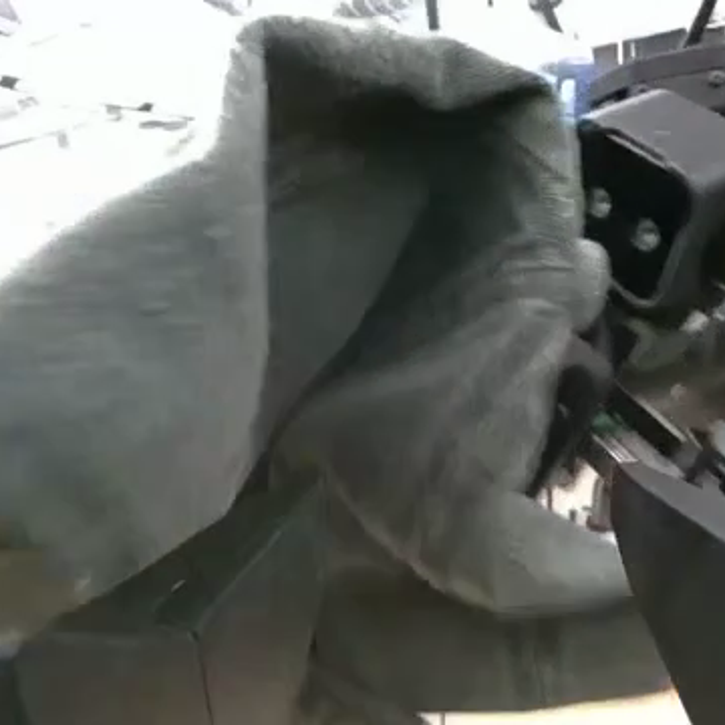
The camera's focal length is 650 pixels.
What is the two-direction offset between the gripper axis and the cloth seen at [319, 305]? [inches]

0.9 in left / 1.1 in up

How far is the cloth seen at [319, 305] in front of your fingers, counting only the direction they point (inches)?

0.4 in

